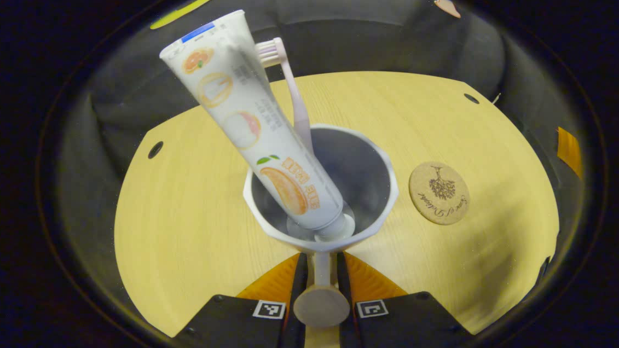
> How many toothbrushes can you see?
Just one
> How far into the scene is the spot at <458, 187>, counting from the camera?
Approximately 18.0 cm.
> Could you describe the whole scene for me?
Seen through a wide fisheye lens, a pale wooden table holds a cup with a light rim and a dark grey inside, with a white tube decorated with orange fruit and a pale toothbrush standing in it. To the right lies a round tan coaster with a dark tree-like design and some writing. The gripper's orange and black parts, with two square black-and-white markers, are at the bottom, and dark surroundings frame the table.
> Estimate the camera's range to the round cork coaster at <439, 193>.
Approximately 18.0 cm.
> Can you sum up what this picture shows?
A gripper with black and orange fingers is at a cup holding a tube of toothpaste and a toothbrush on a light wooden tabletop, with a round coaster nearby.
